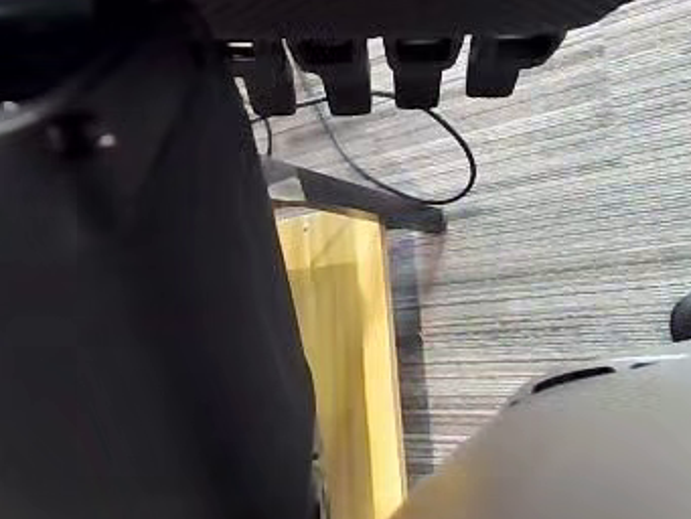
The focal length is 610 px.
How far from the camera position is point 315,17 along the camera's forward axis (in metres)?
0.061

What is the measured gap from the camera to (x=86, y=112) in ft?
0.144

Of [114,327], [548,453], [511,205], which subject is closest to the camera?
[114,327]

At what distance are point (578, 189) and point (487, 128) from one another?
115 millimetres

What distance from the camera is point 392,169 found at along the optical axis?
0.691 meters

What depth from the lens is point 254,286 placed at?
0.203ft

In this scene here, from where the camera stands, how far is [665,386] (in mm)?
95

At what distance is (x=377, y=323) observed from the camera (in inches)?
23.31

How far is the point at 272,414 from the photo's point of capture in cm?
6.5

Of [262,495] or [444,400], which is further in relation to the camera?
[444,400]

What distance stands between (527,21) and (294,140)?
2.390ft

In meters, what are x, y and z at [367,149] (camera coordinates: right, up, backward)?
(0.027, 0.132, -0.711)

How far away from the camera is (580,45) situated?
22.81 inches

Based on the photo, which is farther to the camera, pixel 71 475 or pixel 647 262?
pixel 647 262

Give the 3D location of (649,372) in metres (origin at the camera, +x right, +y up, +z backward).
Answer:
(0.049, -0.018, -0.100)

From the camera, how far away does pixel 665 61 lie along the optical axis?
1.763 feet

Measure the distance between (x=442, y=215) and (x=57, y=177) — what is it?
0.631m

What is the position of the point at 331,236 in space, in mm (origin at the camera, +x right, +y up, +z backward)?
(-13, 23, -580)

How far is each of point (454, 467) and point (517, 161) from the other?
22.34 inches

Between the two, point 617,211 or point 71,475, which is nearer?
point 71,475

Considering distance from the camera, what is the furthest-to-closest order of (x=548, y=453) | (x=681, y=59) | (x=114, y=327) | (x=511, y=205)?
(x=511, y=205) > (x=681, y=59) > (x=548, y=453) > (x=114, y=327)

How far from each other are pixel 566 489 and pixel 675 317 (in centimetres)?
52.0
